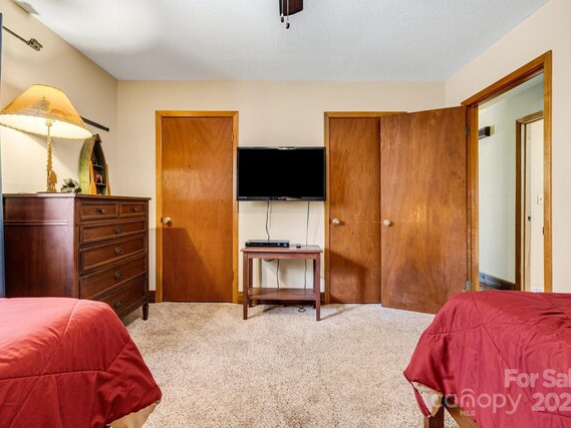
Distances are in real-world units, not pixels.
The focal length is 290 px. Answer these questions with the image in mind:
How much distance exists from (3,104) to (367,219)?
3055 millimetres

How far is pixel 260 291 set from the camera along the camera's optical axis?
9.65ft

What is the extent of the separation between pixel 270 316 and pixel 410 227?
5.38 ft

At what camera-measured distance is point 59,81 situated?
232 centimetres

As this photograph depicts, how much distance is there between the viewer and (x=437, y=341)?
3.52 feet

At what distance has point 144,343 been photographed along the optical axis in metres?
2.17

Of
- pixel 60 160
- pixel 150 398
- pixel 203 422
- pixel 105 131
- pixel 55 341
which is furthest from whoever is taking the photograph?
pixel 105 131

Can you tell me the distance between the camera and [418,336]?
2.27 metres

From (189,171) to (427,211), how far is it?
2.50m

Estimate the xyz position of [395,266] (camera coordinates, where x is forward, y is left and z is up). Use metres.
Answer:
(2.90, -1.12, -0.53)

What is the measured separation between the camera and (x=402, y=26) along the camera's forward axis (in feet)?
7.03

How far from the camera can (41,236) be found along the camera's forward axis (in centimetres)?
173

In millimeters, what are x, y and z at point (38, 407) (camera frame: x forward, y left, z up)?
(635, 547, -429)

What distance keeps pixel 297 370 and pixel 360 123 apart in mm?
2439

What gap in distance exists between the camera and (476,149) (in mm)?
2705

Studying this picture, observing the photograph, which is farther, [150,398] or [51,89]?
[51,89]

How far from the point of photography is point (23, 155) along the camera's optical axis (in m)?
1.99

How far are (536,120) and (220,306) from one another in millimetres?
3954

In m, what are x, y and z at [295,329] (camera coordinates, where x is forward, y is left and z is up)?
(2.42, -0.09, -0.98)

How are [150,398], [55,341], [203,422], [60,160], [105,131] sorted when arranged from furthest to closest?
[105,131], [60,160], [203,422], [150,398], [55,341]

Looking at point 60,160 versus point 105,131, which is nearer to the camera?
point 60,160

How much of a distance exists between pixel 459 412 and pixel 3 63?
3.10 meters

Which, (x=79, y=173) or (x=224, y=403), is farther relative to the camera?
(x=79, y=173)
